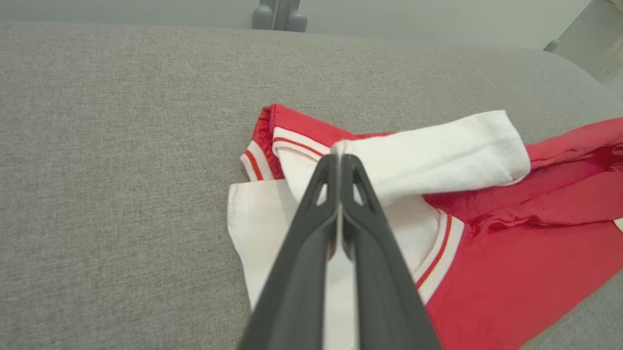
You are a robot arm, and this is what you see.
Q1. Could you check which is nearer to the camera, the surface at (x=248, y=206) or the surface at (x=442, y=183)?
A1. the surface at (x=442, y=183)

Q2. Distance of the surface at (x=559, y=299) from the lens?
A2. approx. 22.2 cm

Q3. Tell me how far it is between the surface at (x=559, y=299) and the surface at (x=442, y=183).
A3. approx. 15.4 cm

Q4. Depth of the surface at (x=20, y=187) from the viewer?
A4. approx. 18.1 cm

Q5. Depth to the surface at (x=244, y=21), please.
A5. approx. 62.0 cm

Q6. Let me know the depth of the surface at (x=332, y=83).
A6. approx. 30.2 cm

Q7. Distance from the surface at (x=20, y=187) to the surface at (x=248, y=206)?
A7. approx. 12.5 cm

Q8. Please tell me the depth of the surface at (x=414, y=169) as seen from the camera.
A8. approx. 15.4 cm

